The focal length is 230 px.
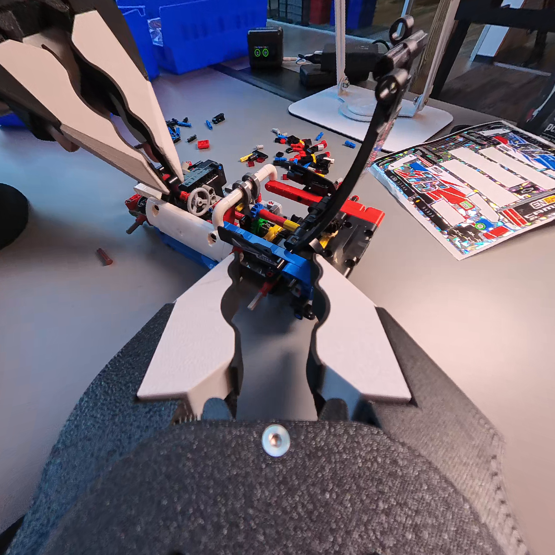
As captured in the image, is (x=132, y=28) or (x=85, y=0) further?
(x=132, y=28)

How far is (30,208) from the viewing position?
0.893 feet

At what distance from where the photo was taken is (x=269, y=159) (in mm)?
315

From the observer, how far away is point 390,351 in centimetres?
7.4

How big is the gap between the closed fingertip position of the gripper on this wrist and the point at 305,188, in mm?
76

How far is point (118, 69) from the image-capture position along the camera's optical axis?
0.15 meters

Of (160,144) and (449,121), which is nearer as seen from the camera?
(160,144)

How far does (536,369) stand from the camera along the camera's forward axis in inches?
6.11

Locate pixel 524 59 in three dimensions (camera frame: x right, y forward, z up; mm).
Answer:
(2582, 2431, 2271)

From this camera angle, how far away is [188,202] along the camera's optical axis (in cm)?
18.1

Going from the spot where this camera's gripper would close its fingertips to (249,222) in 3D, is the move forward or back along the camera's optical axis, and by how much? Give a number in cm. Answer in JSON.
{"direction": "forward", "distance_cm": 2.9}

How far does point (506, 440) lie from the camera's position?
0.13m

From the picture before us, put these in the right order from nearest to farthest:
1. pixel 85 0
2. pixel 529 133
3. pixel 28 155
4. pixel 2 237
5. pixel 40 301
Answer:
pixel 85 0
pixel 40 301
pixel 2 237
pixel 529 133
pixel 28 155

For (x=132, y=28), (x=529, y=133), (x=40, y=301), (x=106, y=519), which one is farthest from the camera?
(x=132, y=28)

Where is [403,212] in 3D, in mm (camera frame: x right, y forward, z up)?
(134, 248, 70)

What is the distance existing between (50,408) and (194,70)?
692 mm

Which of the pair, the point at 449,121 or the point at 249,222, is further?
the point at 449,121

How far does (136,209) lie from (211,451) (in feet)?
0.81

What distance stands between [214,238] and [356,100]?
15.14 inches

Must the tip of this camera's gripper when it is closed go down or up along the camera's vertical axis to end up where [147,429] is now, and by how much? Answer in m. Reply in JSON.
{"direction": "down", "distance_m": 0.050}

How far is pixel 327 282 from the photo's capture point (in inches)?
4.22

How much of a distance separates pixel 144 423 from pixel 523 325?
0.24 metres

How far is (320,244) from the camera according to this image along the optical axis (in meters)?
0.15

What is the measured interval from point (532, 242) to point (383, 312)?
23.9 cm

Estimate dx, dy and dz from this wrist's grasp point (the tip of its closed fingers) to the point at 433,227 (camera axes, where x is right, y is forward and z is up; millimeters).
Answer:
(154, 77, 35)

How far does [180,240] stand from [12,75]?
0.398 feet

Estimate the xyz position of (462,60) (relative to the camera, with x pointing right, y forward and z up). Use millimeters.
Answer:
(2042, 2568, 2396)
